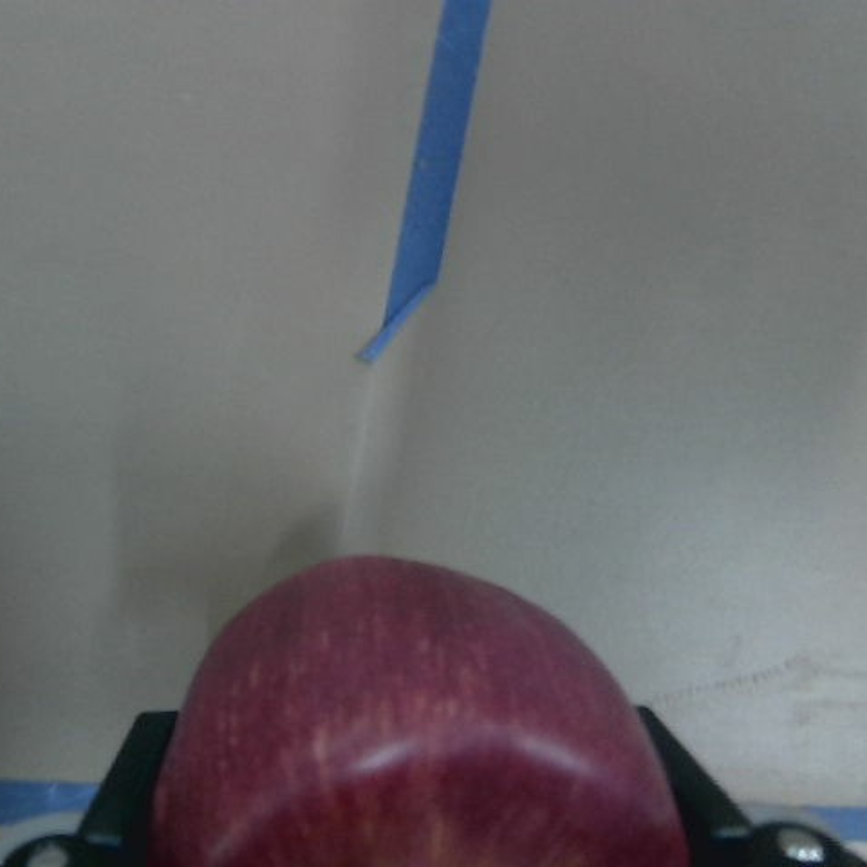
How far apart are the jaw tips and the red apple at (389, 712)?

Roughly 0.04 m

